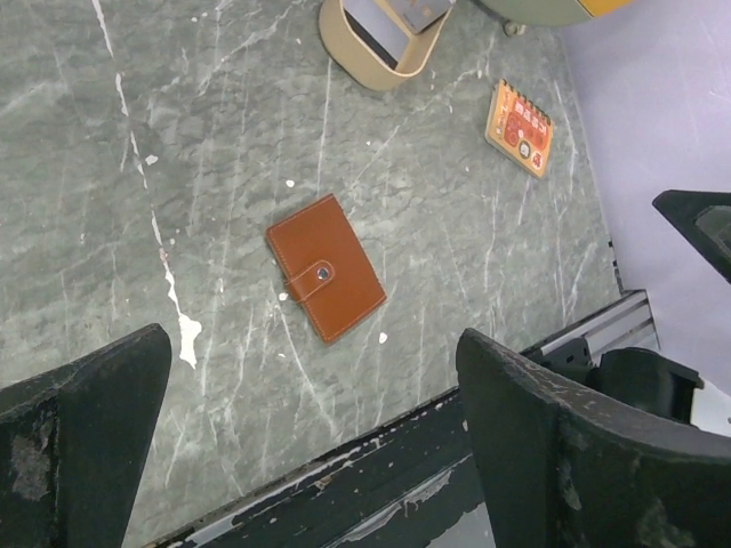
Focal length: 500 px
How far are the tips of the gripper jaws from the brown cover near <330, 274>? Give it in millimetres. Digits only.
251
